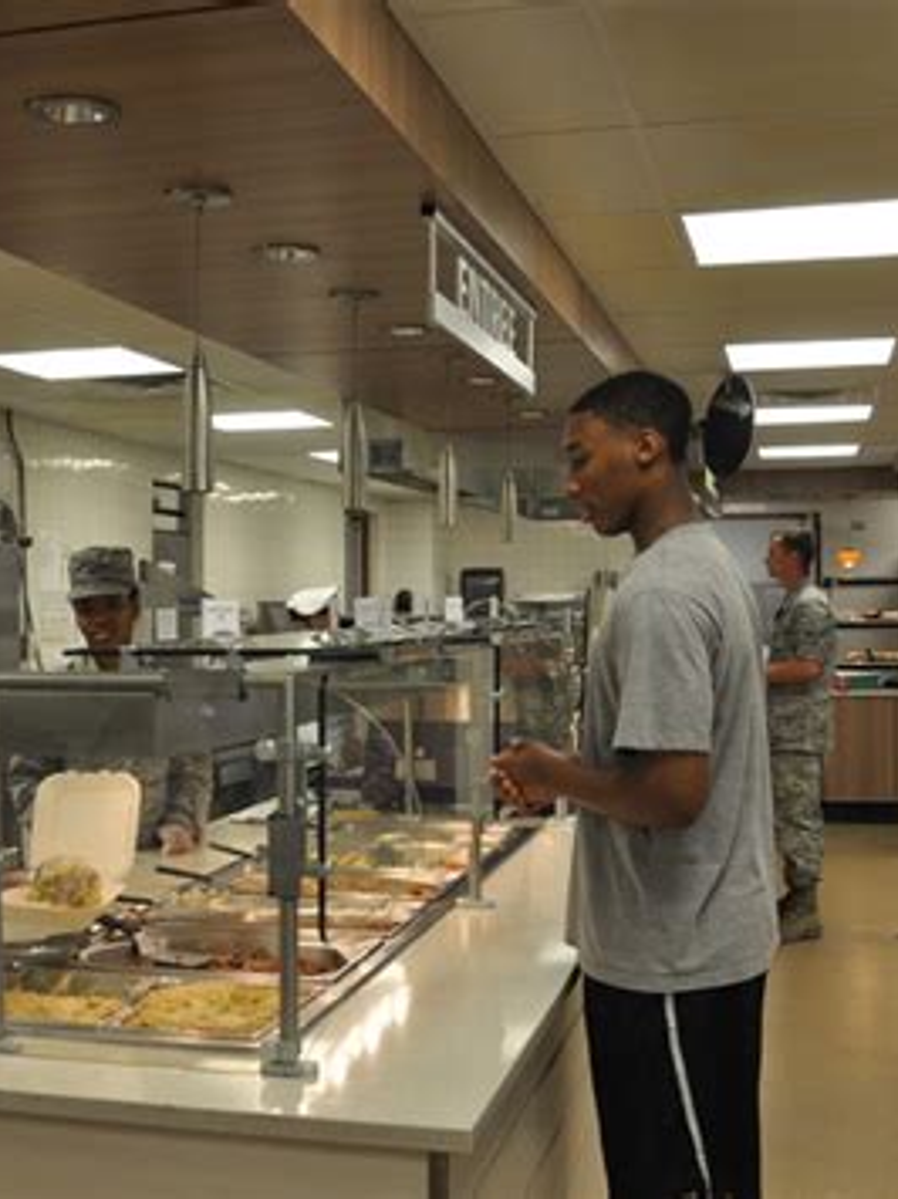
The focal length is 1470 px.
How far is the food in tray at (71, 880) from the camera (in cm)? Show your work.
Opposite edges: (28, 883), (104, 887)
Physical size ~ 12.0 cm
Size in the image = sqrt((104 - 28)**2 + (887 - 883)**2) = 76 px
Distance from the camera = focal length * physical size / size in the image = 1470 * 12.0 / 76 = 232.1 cm
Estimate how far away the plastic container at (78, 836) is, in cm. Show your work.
Opposite edges: (102, 770), (102, 902)
Physical size ~ 22.1 cm
Size in the image = 902 - 770 = 132 px
Distance from the camera = focal length * physical size / size in the image = 1470 * 22.1 / 132 = 246.1 cm
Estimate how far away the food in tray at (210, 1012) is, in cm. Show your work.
Opposite edges: (132, 1005), (277, 1012)
Physical size ~ 21.6 cm
Size in the image = sqrt((277 - 132)**2 + (1012 - 1005)**2) = 145 px
Distance from the camera = focal length * physical size / size in the image = 1470 * 21.6 / 145 = 219.0 cm
